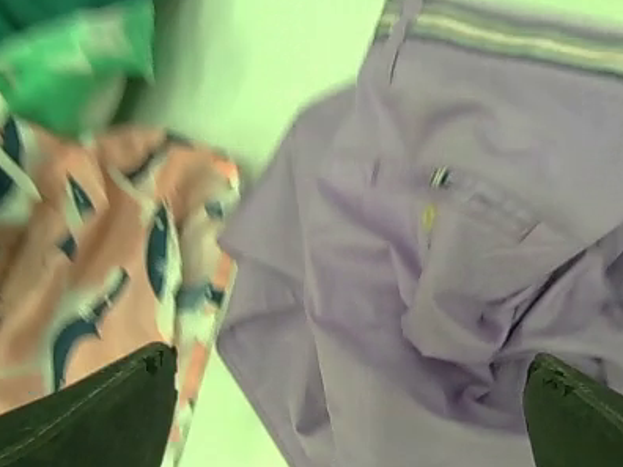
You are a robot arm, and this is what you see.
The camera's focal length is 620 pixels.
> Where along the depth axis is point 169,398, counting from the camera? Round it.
Estimated at 14 cm.
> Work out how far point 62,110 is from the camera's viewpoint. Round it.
Close to 45 cm.
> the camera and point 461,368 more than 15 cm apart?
yes
